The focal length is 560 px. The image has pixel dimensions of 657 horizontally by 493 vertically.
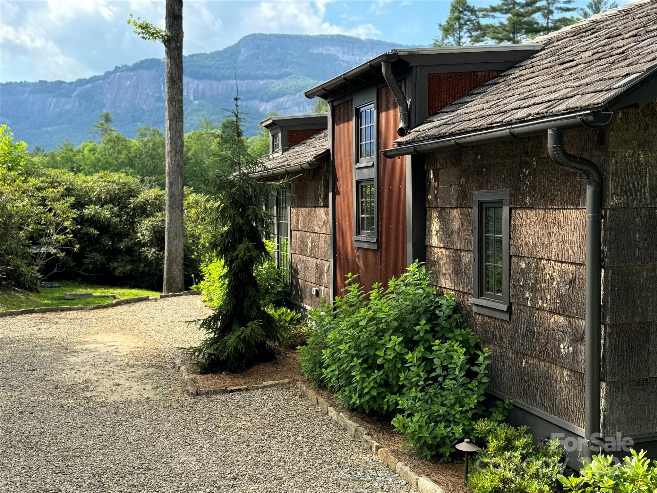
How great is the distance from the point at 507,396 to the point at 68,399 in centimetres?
598

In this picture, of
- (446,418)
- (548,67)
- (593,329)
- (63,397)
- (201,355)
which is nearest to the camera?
(593,329)

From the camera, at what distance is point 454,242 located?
652 cm

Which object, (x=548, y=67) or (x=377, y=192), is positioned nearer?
(x=548, y=67)

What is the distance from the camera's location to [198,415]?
7.16 meters

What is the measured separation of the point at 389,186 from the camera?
8.02 meters

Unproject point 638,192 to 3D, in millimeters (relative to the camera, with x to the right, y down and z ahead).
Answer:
(2537, -443, 4613)

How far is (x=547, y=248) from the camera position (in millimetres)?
5156

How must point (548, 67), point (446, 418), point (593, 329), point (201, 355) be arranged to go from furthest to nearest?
1. point (201, 355)
2. point (548, 67)
3. point (446, 418)
4. point (593, 329)

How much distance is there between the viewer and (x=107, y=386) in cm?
855

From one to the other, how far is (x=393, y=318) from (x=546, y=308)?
1.83 meters

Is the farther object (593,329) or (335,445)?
(335,445)

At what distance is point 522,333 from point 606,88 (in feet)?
7.80

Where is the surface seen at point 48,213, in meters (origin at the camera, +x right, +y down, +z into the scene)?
(-9.03, -1.07, 18.16)

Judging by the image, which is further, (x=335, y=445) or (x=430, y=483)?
(x=335, y=445)

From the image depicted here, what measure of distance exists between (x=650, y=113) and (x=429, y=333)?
3.03 m

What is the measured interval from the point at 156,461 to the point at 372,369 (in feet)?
8.31

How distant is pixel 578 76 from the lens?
17.6ft

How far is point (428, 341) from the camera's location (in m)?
6.23

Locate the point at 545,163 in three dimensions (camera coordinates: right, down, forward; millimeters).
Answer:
(1985, -758, 5145)

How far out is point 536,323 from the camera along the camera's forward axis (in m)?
5.29

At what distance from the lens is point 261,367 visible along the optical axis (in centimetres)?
902

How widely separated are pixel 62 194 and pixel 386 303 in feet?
58.7
